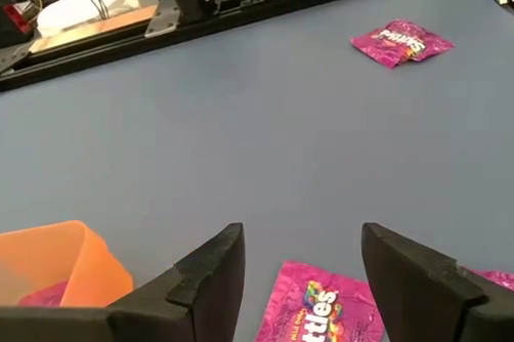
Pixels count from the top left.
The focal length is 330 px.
Q1. Give the along-axis distance from the fingertip plane to the magenta packet at 322,331. (in cm) Leave out the unit.
A1. 6.1

Q2. In image terms, is the orange bin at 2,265 left of the end effector? (Y/N)
A2. Y.

Q3. Depth of the orange bin from the viewer? (in cm) Leave out the unit.
A3. 24.9

Q4. Left or right of the claw is the magenta packet at 322,331?
A4. right

